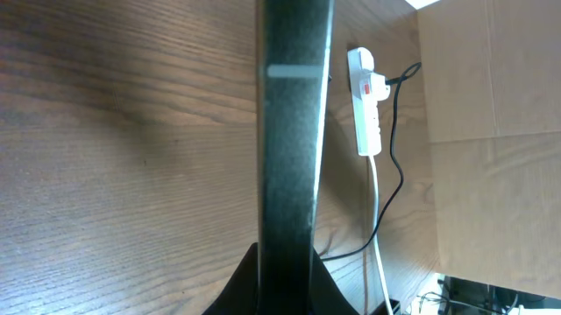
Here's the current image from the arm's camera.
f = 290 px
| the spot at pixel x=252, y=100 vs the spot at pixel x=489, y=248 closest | spot at pixel x=252, y=100 |
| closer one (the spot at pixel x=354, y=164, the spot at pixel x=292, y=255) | spot at pixel x=292, y=255 |
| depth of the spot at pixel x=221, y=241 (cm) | 32.2 |
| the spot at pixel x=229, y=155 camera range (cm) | 33.6 |
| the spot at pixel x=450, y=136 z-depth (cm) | 82.9 |
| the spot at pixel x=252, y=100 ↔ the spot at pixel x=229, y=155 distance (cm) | 8.0 |
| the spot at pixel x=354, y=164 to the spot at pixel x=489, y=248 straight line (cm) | 55.6 |
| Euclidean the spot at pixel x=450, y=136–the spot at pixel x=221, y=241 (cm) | 77.3 |
